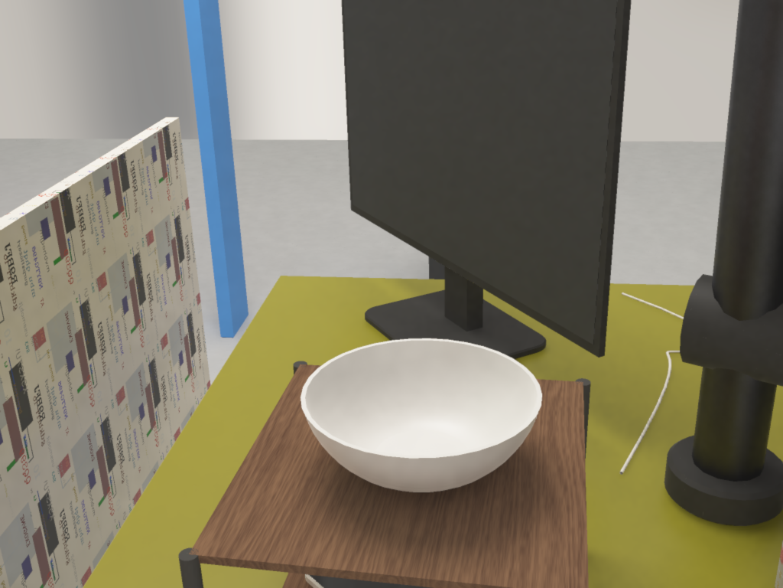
What depth would a depth sensor at the camera report for the monitor near (491, 158)? Use inches.
40
Find the depth of the spot at (706, 231). Use inches.
143
What depth does the camera see the bowl near (421, 411) at? Use inches.
26
How far is it from the monitor near (491, 158) over to the bowl near (421, 411)? Use inches.
17
Estimate how far the spot at (754, 511) lies from the spot at (717, 441) in the physical scene. Use inches.
3
Determine whether the spot at (648, 313) is positioned farther from the camera than the spot at (592, 348). True or false?
True.
